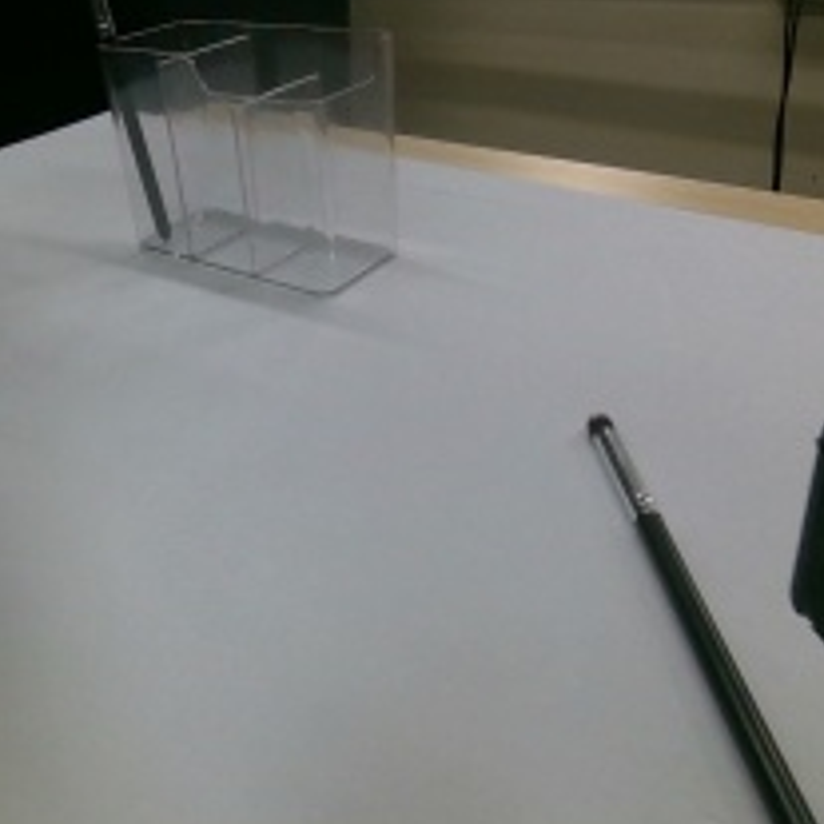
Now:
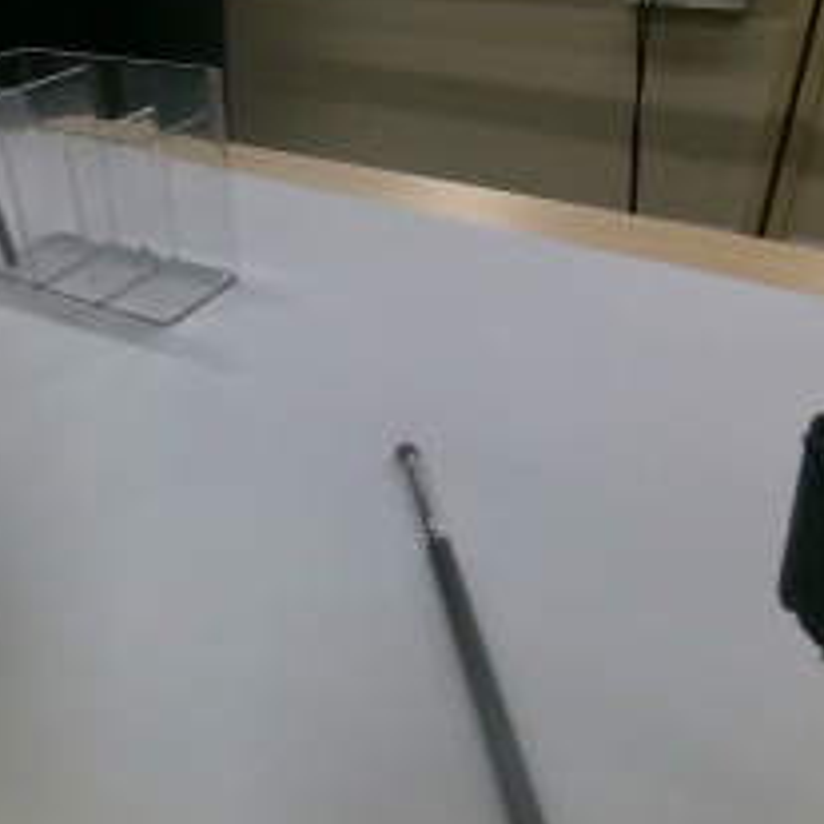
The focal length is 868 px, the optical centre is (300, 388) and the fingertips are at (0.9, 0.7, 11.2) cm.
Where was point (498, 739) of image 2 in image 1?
[747, 727]
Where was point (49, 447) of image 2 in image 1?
[213, 413]
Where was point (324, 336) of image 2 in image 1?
[493, 310]
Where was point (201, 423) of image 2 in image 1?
[370, 393]
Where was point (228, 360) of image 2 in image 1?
[394, 331]
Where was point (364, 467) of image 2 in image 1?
[551, 439]
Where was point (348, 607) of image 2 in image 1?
[550, 579]
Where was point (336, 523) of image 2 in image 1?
[527, 494]
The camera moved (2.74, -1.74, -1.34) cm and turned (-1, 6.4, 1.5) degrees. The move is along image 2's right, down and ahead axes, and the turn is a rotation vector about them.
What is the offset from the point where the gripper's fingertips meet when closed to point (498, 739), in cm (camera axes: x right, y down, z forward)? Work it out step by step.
Same point in image 1: (747, 727)
Lens distortion: small
Without the rotation = (747, 727) rotated by (1, -6.4, -1.5) degrees = (636, 684)
Disparity in x = 636 - 498 = 138 px
Pixels from centre = 636 - 300 = 336 px
Depth = (focal length * move right - pixels from centre * move ahead) / disparity = (868 * 2.74 - 336 * (-1.34)) / 138 = (2378.32 - (-450.24)) / 138 = 2828.56 / 138 = 20.5 cm
Right of the camera = (x - centre x) * depth / focal length = (498 - 300) * 20.5 / 868 = 4.7 cm
Down from the camera = (y - centre y) * depth / focal length = (739 - 388) * 20.5 / 868 = 8.3 cm
From the fingertips = (right, down, depth) - fingertips = (4.7, 8.3, 20.5) - (0.9, 0.7, 11.2) = (3.8, 7.6, 9.3) cm
Between the fingers? no
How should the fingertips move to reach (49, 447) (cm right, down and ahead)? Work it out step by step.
Same point in image 1: (213, 413)
Lens distortion: small
Without the rotation = (213, 413) rotated by (1, -6.4, -1.5) degrees = (114, 402)
Disparity in x = 114 - 49 = 65 px
Pixels from centre = 114 - 300 = -186 px
Depth = (focal length * move right - pixels from centre * move ahead) / disparity = (868 * 2.74 - (-186) * (-1.34)) / 65 = (2378.32 - 249.24) / 65 = 2129.08 / 65 = 32.8 cm
Right of the camera = (x - centre x) * depth / focal length = (49 - 300) * 32.8 / 868 = -9.5 cm
Down from the camera = (y - centre y) * depth / focal length = (447 - 388) * 32.8 / 868 = 2.2 cm
From the fingertips = (right, down, depth) - fingertips = (-9.5, 2.2, 32.8) - (0.9, 0.7, 11.2) = (-10.4, 1.5, 21.6) cm
Between the fingers? no
